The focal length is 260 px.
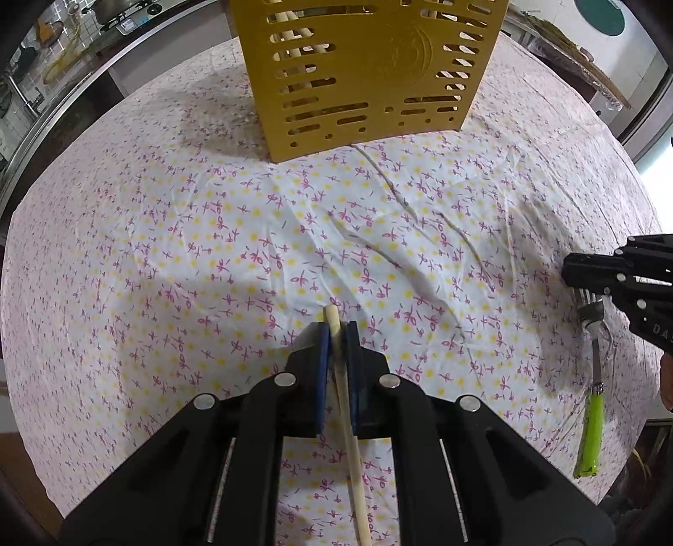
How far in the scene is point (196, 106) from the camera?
176 mm

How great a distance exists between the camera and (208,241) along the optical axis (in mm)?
136

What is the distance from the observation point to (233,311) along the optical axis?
0.410ft

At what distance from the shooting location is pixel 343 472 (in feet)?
0.33

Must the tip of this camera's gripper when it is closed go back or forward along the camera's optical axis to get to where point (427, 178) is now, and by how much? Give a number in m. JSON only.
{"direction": "forward", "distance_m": 0.022}

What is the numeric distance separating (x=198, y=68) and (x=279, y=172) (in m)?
0.22

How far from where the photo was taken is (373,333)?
0.12 meters

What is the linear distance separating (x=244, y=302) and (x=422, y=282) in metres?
0.09

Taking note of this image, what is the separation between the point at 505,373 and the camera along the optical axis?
4.57 inches

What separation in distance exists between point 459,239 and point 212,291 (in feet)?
0.47

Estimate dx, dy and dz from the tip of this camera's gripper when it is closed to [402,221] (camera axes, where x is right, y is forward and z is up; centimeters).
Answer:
(3.8, 1.2, 6.1)

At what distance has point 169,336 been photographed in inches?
4.69

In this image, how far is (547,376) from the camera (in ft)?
0.37

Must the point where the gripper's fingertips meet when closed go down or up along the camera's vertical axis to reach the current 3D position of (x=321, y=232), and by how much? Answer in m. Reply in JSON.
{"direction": "up", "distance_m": 0.054}

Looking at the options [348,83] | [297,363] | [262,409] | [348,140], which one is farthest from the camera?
[348,140]

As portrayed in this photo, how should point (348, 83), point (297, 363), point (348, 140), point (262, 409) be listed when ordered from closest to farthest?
point (262, 409)
point (297, 363)
point (348, 83)
point (348, 140)

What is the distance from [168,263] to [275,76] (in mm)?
119

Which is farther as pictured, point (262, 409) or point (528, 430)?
point (528, 430)

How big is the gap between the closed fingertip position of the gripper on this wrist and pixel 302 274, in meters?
0.04

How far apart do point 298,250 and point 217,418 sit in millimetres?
93

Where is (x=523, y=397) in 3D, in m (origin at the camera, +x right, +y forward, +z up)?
(0.112, 0.111, -0.077)

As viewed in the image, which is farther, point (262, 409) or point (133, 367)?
point (133, 367)

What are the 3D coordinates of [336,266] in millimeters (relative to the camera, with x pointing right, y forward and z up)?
(0, 134, 1)

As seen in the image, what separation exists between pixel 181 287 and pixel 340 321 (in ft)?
0.30

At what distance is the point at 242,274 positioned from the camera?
13.1 centimetres

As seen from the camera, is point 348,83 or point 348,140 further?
point 348,140

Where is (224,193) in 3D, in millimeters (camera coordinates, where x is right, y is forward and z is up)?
(-69, 146, 46)
